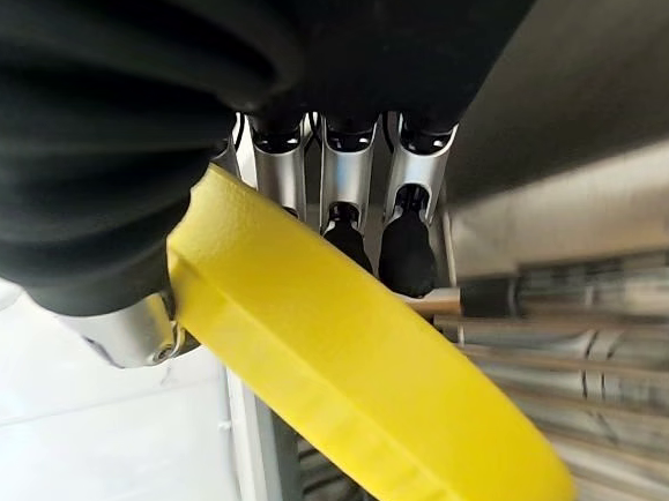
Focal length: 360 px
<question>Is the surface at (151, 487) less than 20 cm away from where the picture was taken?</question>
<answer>no</answer>
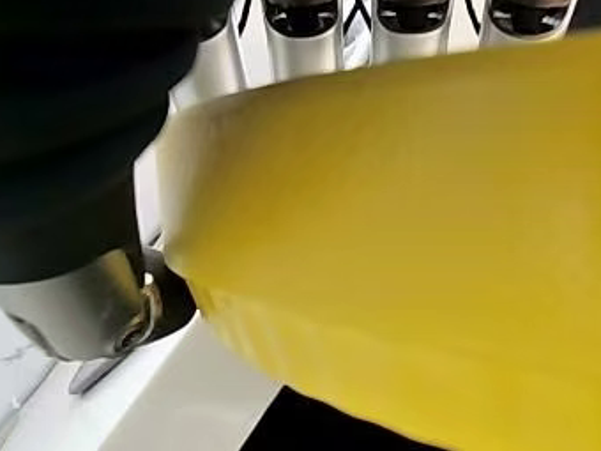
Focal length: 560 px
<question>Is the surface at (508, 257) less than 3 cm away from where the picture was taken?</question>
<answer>no</answer>
